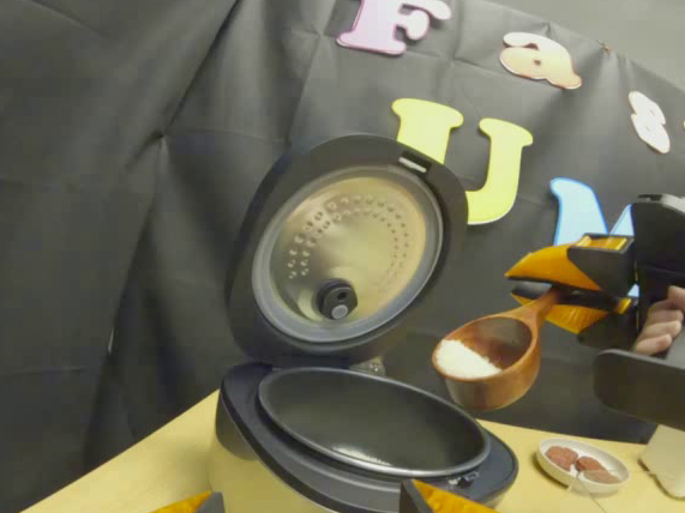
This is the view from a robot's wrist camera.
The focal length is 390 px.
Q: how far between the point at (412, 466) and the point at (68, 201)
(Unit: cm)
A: ~75.5 centimeters.
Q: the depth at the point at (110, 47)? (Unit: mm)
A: ~589 millimeters.
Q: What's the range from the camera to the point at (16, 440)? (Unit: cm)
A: ~44.4 centimeters.
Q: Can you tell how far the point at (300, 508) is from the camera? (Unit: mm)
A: ~182 millimeters.
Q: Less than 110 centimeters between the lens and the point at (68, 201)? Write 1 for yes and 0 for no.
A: 1
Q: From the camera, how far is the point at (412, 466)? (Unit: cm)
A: ~37.8 centimeters.
